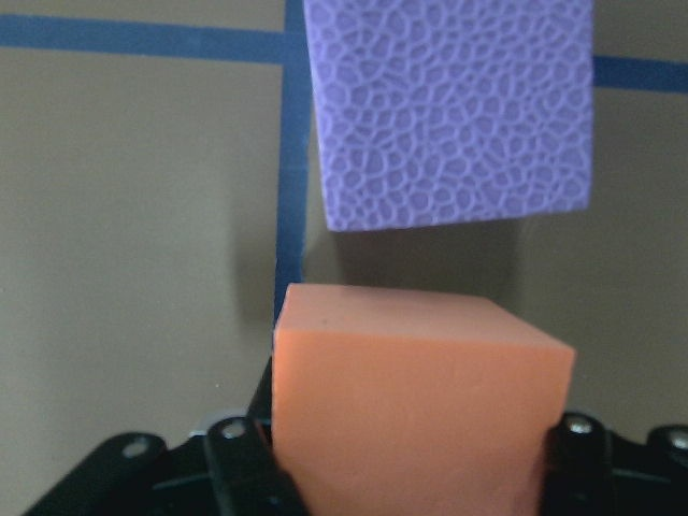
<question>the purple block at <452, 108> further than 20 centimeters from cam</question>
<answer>Nope.</answer>
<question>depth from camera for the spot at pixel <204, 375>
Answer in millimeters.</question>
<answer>Maybe 184 millimeters.</answer>
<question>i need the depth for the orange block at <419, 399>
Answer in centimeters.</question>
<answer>Looks like 11.1 centimeters.</answer>
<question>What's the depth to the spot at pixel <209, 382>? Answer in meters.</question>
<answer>Approximately 0.184 meters.</answer>
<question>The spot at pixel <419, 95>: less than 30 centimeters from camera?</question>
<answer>Yep.</answer>
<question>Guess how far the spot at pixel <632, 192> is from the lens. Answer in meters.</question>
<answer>The depth is 0.175 meters.</answer>
